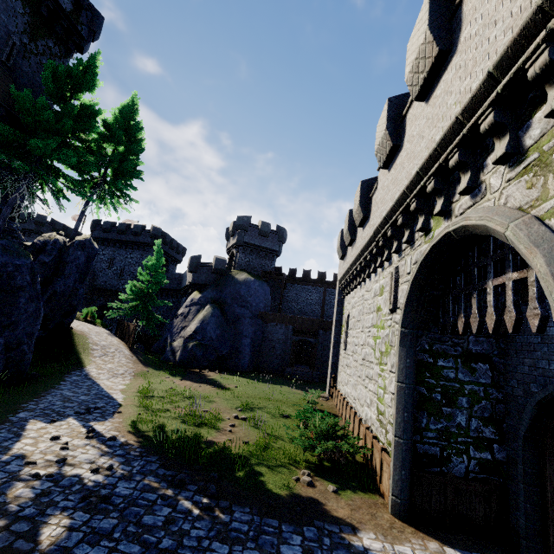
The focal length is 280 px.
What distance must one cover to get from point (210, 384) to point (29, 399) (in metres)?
9.47

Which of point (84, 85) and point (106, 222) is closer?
point (84, 85)

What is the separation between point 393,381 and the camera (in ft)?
27.5

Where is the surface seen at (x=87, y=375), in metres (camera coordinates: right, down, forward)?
(-11.01, 5.72, 16.12)

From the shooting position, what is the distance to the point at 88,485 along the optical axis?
6324 millimetres

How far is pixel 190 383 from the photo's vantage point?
60.4 ft

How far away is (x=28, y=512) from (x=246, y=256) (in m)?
29.7

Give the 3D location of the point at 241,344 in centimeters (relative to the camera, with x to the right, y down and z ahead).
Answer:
(-337, 644, 2661)

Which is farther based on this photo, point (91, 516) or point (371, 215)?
point (371, 215)

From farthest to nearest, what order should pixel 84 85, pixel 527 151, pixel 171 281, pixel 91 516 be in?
pixel 171 281 > pixel 84 85 > pixel 91 516 > pixel 527 151

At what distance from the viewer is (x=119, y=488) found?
6355 mm

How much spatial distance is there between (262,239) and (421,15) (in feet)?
94.2

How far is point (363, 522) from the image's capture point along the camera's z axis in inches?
252

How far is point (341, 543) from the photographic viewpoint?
5.63 meters

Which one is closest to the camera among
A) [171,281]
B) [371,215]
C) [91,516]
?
[91,516]

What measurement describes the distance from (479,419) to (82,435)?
11.5m

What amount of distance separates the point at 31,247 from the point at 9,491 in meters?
15.9

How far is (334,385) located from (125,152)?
23.0 metres

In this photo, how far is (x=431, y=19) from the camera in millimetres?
6145

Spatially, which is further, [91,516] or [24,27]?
[24,27]

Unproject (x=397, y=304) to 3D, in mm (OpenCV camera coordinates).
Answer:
(3849, 869, 8828)

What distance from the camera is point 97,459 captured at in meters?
7.47

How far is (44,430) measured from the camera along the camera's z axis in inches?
342
